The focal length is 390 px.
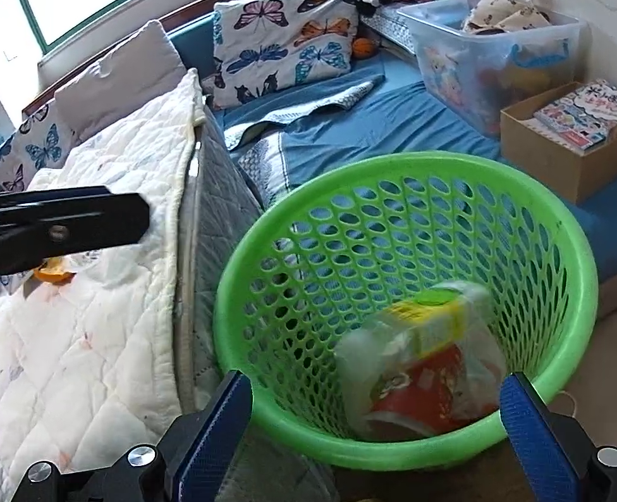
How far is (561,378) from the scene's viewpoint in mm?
162

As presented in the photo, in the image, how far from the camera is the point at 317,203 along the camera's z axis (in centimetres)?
35.4

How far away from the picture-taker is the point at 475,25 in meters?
0.690

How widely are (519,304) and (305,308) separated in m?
0.205

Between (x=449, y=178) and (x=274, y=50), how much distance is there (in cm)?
129.6

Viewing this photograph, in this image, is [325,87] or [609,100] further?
[325,87]

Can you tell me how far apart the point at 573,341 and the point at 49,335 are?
39.2 centimetres

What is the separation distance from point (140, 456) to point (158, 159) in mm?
422

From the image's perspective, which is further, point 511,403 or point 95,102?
point 95,102

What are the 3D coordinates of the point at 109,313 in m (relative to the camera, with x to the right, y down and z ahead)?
(-0.155, 0.044, 0.270)

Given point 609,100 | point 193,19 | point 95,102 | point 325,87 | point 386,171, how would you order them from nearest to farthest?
1. point 386,171
2. point 609,100
3. point 325,87
4. point 95,102
5. point 193,19

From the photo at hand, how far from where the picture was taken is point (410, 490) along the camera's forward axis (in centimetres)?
34.6

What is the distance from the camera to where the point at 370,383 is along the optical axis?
13.27 inches

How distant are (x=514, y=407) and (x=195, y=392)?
0.177 meters

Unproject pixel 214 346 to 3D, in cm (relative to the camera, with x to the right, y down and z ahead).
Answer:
(-6.6, 6.4, 26.0)

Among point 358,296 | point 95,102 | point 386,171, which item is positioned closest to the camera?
point 386,171

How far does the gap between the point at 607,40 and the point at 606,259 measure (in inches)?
18.81

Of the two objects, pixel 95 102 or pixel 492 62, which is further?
pixel 95 102

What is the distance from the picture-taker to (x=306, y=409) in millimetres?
297

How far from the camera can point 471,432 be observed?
163 millimetres

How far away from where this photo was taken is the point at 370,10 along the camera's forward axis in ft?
4.371

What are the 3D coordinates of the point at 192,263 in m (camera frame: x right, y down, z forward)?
(-0.091, 0.008, 0.295)

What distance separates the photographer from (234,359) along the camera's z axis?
0.247m
